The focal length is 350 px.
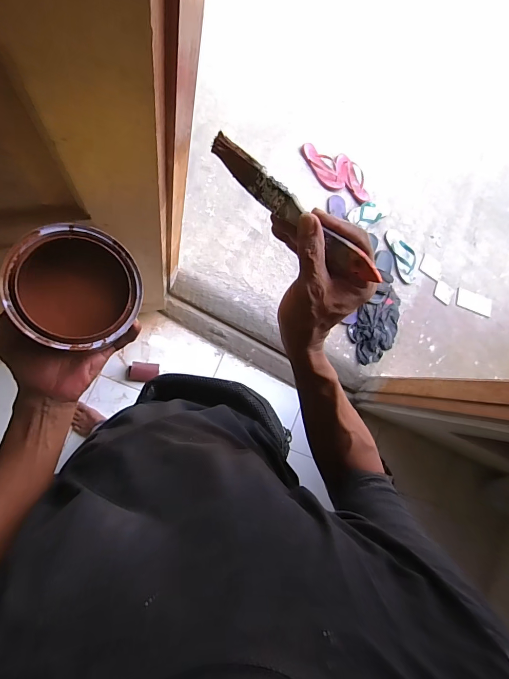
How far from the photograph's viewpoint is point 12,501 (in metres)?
0.360

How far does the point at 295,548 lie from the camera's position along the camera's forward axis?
0.251 metres

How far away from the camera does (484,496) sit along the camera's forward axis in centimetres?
160.7

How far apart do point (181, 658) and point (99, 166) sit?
0.422m

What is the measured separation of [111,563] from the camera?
23.9 cm

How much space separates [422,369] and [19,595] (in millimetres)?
1516

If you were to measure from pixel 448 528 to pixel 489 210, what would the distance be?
5.291ft

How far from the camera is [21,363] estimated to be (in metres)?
0.365

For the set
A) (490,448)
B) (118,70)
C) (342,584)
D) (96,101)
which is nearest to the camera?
(342,584)

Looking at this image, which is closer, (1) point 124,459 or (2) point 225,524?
(2) point 225,524

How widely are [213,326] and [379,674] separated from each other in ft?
3.986

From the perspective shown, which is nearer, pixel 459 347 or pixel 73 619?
pixel 73 619

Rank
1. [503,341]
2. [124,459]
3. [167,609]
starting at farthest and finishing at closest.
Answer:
[503,341]
[124,459]
[167,609]

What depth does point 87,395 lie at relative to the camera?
1.266m

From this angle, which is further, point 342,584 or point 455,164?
point 455,164

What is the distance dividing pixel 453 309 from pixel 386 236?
0.431 m

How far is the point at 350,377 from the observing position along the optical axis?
1.420 metres

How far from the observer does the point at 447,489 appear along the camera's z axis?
1778 millimetres

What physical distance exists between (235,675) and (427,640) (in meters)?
0.122

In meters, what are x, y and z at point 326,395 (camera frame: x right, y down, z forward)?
(0.078, 0.061, 0.378)

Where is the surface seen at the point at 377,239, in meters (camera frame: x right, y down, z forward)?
(0.517, -0.422, 1.463)

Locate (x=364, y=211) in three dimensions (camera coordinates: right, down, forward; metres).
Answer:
(0.464, -0.540, 1.465)

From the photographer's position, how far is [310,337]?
1.083 feet
